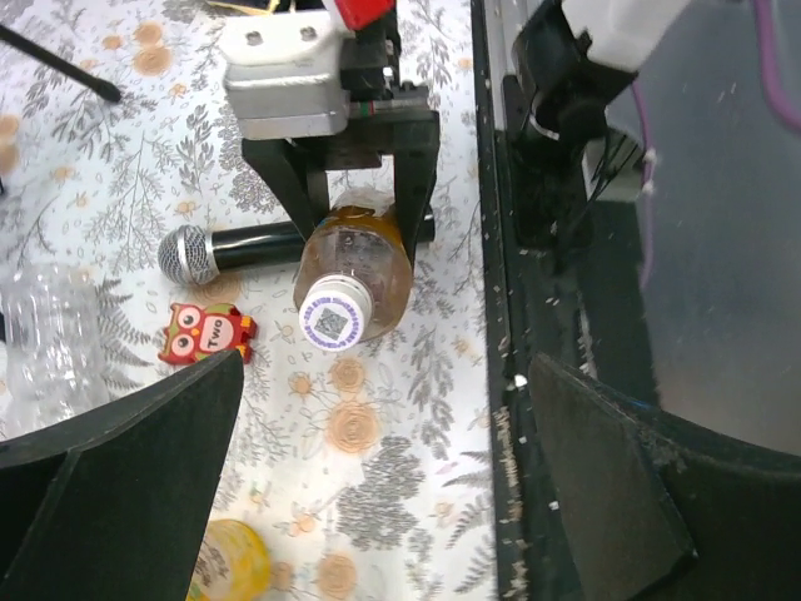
Prompt: How wide is the bottle at (354,276) from the gripper's point of view? Spell it out.
Response: six centimetres

Prompt: Need to know the nearer one: the cap at (334,316) or the owl block at (198,332).
Response: the cap

Prompt: What's the grasp width for the cap at (334,316)? Spell it out.
Response: three centimetres

Prompt: Which one is closer up, the bottle at (354,276) or the microphone at (193,256)?
Response: the bottle

